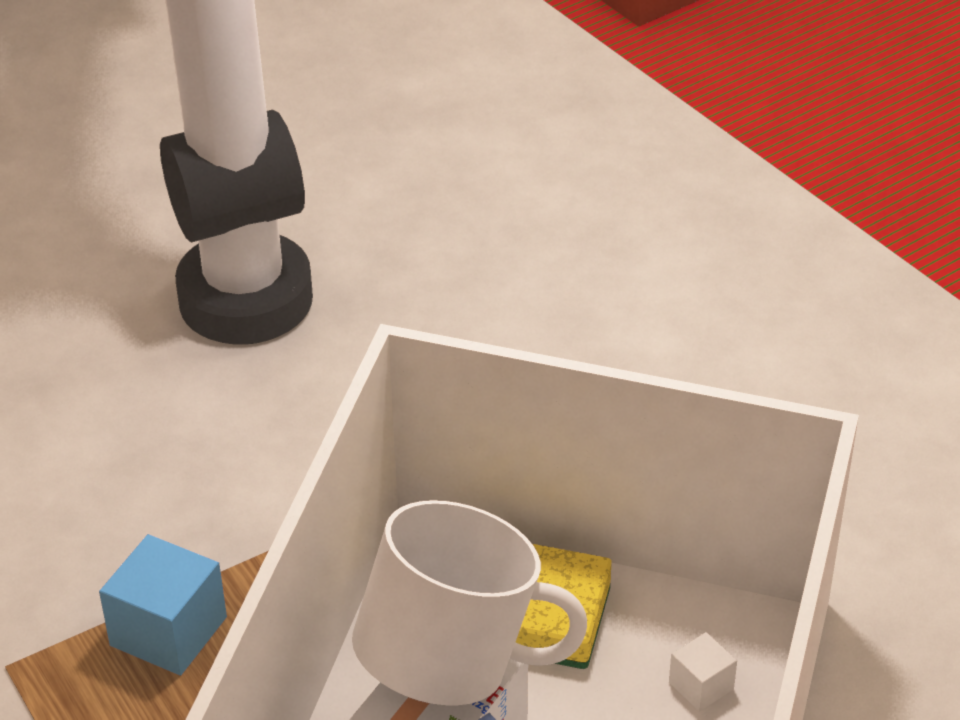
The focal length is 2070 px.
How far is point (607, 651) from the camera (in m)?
1.31
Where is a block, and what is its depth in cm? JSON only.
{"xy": [163, 604], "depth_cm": 127.9}
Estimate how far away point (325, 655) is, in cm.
128.5
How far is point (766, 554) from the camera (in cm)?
132.2
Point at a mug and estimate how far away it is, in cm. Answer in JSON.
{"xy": [446, 623], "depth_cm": 113.4}
